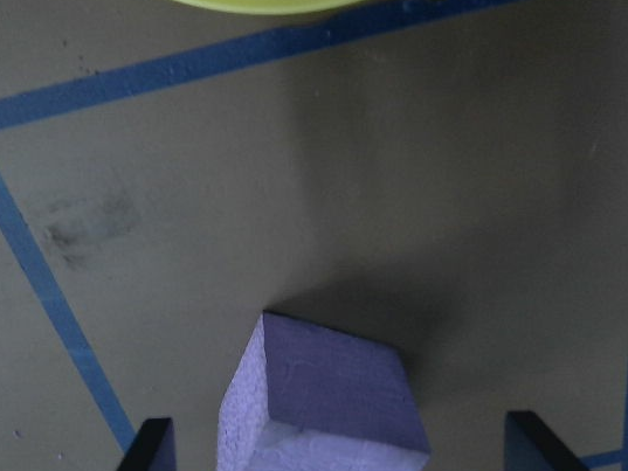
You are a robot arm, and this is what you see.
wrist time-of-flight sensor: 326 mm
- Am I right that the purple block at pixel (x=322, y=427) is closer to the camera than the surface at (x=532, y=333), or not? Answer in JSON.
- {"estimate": true}
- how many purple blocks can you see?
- just one
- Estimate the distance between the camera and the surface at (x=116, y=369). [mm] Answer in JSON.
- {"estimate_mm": 235}
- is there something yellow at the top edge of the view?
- yes, part of something yellow shows at the top edge.
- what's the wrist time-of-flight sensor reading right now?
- it's reading 326 mm.
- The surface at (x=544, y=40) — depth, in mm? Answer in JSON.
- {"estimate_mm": 181}
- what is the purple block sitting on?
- it's sitting on a grey surface marked with blue lines.
